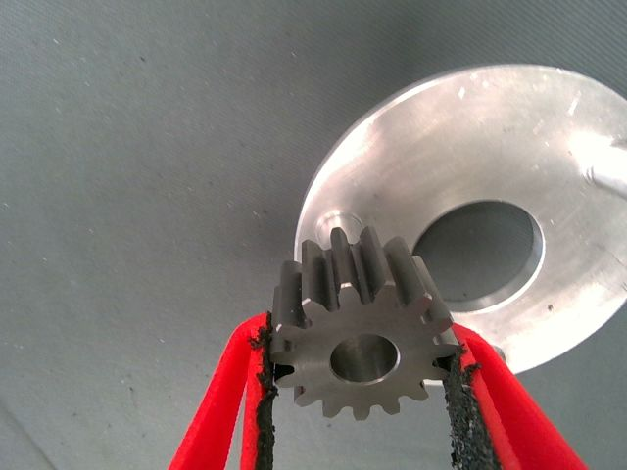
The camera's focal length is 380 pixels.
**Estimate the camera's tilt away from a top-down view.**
~27 deg

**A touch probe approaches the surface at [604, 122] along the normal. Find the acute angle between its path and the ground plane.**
~87 deg

